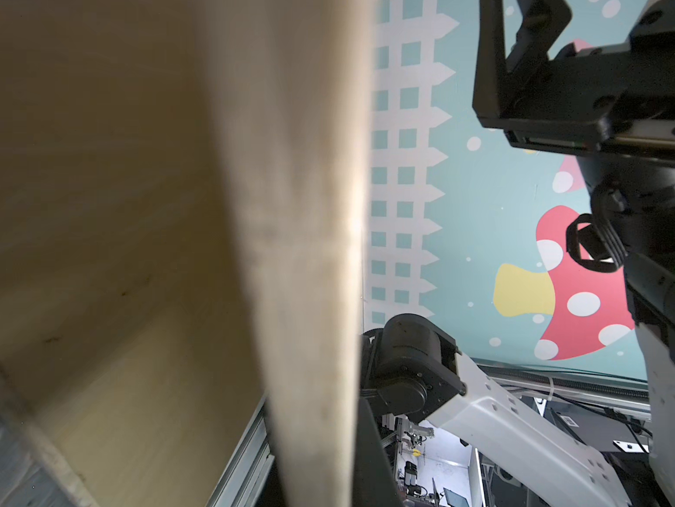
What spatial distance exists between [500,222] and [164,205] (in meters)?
0.529

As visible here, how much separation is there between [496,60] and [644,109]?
7.1cm

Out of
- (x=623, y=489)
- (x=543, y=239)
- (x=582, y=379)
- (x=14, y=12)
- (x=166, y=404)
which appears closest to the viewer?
(x=14, y=12)

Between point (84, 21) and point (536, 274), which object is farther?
point (536, 274)

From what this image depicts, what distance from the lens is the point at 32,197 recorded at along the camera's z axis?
0.081 m

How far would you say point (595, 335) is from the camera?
1.791ft

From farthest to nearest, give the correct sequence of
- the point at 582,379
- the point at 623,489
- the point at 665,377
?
the point at 582,379
the point at 623,489
the point at 665,377

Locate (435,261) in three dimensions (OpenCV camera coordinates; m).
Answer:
(0.189, 0.014, 0.580)

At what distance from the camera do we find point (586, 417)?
0.563 metres

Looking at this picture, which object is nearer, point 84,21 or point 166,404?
point 84,21

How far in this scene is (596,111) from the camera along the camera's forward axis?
0.488 feet

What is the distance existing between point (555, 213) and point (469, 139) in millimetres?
177

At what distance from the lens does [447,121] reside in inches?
18.85

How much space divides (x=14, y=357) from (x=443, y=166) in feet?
1.749

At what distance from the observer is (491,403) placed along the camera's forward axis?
28.2 centimetres

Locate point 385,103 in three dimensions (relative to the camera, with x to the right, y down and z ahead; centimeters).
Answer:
(7.9, -23.8, 49.5)

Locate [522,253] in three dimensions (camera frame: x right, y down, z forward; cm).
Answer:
(31.9, -0.1, 52.5)

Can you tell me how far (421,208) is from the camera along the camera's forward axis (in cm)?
54.5

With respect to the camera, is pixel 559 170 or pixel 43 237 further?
pixel 559 170

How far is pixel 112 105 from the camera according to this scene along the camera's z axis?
0.100 meters

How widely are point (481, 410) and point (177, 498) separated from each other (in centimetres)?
24.6

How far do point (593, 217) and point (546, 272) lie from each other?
401mm

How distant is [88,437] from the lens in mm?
102
